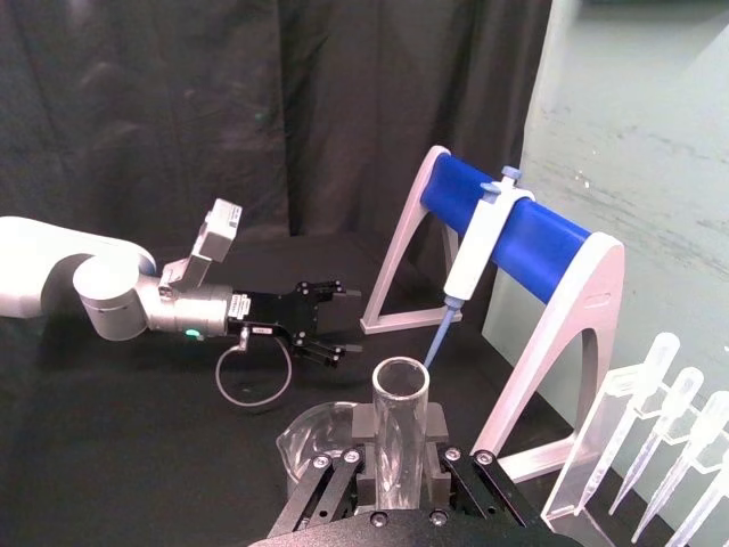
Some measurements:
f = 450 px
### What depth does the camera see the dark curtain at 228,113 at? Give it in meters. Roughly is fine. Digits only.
0.77

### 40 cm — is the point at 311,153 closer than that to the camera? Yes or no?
no

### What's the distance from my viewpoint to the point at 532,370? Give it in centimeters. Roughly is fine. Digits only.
38

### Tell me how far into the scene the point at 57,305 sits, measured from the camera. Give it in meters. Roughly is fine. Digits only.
0.47

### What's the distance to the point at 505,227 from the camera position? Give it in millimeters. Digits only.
438

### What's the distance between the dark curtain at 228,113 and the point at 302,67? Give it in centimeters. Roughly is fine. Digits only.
15

